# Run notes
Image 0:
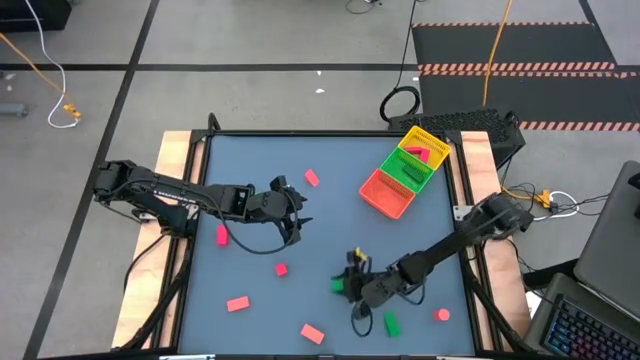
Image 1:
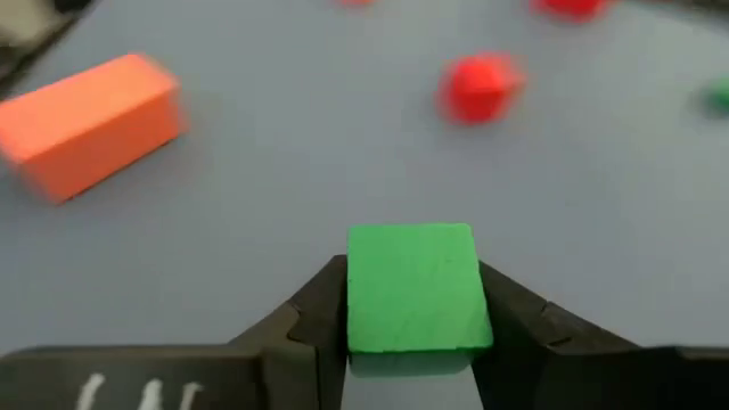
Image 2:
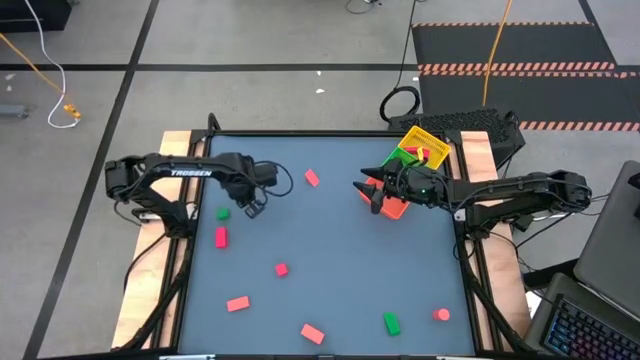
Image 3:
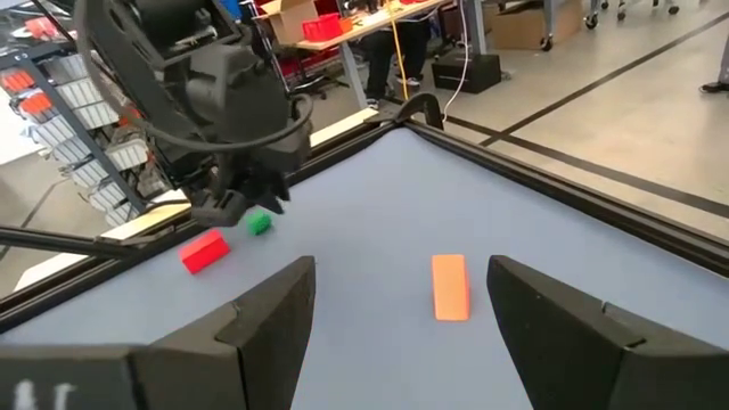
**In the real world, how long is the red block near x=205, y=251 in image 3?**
Around 5.8cm long.

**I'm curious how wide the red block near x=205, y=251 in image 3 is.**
Just about 4.0cm.

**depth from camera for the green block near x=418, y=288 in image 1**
Looks like 8.3cm.

